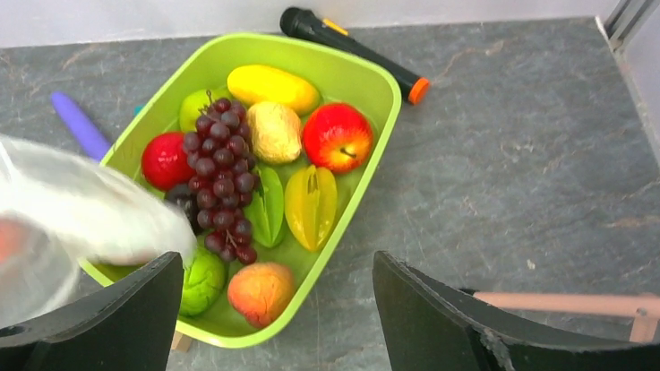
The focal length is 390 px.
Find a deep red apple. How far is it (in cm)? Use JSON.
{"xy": [337, 133], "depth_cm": 41.6}
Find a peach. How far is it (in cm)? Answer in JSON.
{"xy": [260, 287], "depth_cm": 35.8}
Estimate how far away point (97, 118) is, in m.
0.582
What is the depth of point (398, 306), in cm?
11.9
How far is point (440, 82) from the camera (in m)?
0.518
